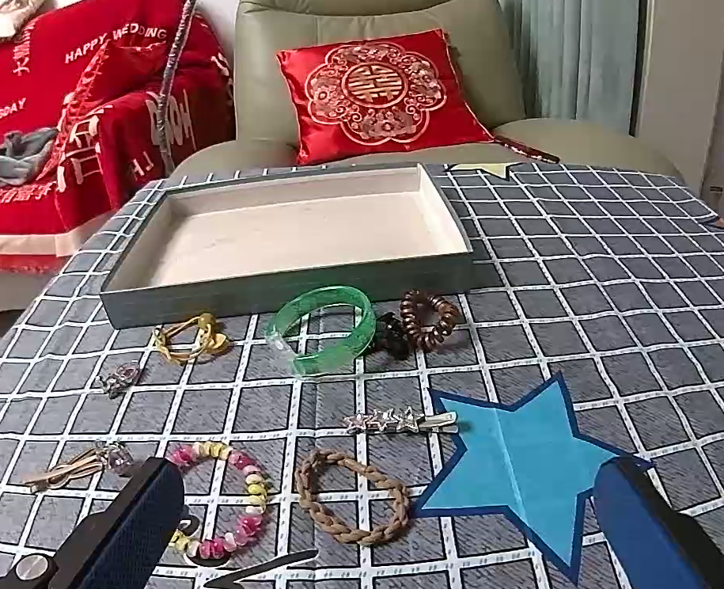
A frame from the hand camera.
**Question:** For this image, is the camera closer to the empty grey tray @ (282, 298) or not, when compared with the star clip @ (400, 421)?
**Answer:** no

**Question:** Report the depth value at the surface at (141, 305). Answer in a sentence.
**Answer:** The distance from the camera to the surface at (141, 305) comes out to 0.348 metres.

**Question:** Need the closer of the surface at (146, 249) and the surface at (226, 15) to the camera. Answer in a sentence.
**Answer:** Between the surface at (146, 249) and the surface at (226, 15), the one that comes first in depth is the surface at (146, 249).

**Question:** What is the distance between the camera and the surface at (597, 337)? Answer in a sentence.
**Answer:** The range from the camera to the surface at (597, 337) is 0.316 metres.

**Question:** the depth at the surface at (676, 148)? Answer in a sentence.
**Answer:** The camera is separated from the surface at (676, 148) by 1.061 metres.

